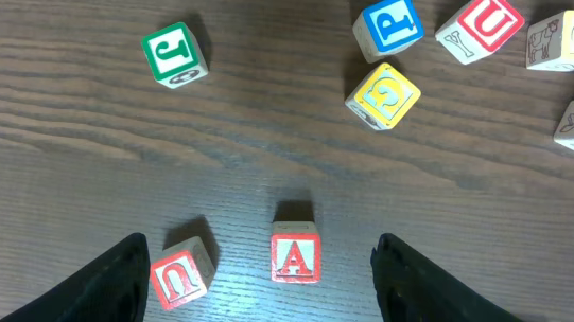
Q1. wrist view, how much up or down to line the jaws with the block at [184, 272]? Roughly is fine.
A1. 10 centimeters down.

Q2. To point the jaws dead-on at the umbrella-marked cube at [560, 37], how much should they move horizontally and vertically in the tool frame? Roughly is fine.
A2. 18 centimeters to the right and 3 centimeters up.

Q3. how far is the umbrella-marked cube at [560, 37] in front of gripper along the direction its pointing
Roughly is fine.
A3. 14 centimeters.

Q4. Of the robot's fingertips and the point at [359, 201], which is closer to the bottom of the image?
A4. The robot's fingertips.

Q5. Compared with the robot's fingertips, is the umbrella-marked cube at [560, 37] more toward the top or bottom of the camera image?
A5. Top.

